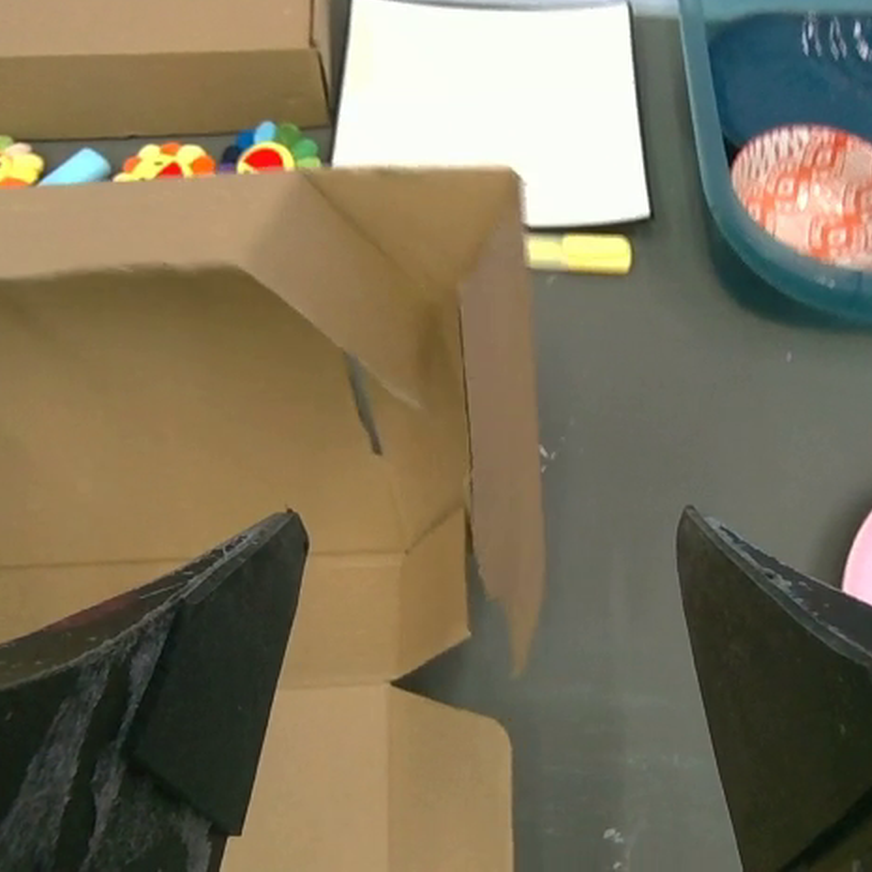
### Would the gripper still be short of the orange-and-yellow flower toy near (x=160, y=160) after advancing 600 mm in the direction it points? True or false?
false

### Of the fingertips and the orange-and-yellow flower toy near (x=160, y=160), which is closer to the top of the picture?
the orange-and-yellow flower toy near (x=160, y=160)

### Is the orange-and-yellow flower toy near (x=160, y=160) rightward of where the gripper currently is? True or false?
false

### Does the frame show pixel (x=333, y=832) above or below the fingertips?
below

